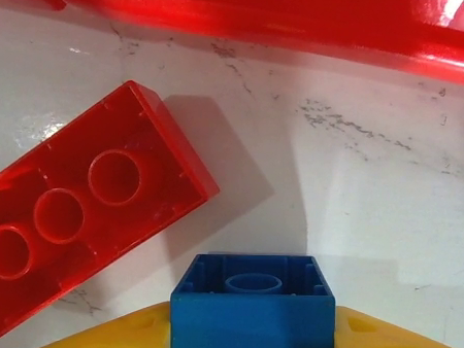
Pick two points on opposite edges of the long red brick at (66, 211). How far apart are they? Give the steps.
True span ≈ 3.1 cm
Edge pixels: (28, 154), (102, 266)
Apparent span = √((102 − 28)² + (266 − 154)²) = 134 px
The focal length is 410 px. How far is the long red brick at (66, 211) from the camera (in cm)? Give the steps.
Distance = focal length × true span ÷ apparent span = 410 × 3.1 ÷ 134 = 9.5 cm
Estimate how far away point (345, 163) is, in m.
0.108
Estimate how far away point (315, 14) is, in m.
0.075
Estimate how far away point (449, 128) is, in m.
0.106
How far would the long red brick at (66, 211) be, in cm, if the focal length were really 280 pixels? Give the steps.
Distance = focal length × true span ÷ apparent span = 280 × 3.1 ÷ 134 = 6.5 cm
